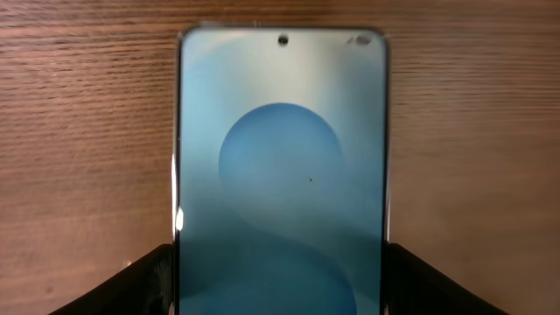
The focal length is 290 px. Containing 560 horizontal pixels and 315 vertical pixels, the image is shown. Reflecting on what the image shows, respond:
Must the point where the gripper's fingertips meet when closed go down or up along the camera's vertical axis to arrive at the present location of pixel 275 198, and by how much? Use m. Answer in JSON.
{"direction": "up", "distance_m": 0.021}

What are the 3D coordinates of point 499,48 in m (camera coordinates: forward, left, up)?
(0.124, -0.097, 0.049)

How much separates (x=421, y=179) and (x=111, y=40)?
0.477ft

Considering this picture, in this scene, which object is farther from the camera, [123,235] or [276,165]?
[123,235]

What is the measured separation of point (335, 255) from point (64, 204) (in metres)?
0.11

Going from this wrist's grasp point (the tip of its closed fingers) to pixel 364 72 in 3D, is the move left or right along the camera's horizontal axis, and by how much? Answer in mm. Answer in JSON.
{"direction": "right", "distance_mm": 27}

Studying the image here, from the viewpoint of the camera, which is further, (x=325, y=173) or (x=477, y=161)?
(x=477, y=161)

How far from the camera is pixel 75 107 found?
0.10m

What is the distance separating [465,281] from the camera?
17.9 cm

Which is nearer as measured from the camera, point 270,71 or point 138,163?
point 270,71

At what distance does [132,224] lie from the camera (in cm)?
12.1

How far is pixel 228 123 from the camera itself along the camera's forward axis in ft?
0.28

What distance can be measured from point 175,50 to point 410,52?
93mm

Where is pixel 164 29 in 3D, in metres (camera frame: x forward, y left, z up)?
(0.097, 0.040, 0.044)

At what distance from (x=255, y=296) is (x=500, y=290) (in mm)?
190

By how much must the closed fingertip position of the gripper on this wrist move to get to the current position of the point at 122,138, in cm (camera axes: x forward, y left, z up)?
(1.2, 5.9, 4.1)

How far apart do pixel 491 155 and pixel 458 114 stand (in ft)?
0.11

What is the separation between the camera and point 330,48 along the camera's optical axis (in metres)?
0.09

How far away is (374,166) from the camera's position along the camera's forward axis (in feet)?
0.30

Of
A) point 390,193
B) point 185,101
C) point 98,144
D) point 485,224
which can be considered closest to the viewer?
point 185,101

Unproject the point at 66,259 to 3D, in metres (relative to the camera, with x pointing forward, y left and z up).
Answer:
(0.121, 0.092, -0.043)

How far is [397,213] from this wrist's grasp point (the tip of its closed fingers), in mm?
81

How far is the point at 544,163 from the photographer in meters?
0.15

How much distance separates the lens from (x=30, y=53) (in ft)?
0.30

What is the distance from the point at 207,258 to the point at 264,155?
0.122 ft

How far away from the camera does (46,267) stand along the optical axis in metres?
0.12

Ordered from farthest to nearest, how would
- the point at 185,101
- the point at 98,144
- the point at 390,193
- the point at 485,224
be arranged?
the point at 485,224, the point at 390,193, the point at 98,144, the point at 185,101
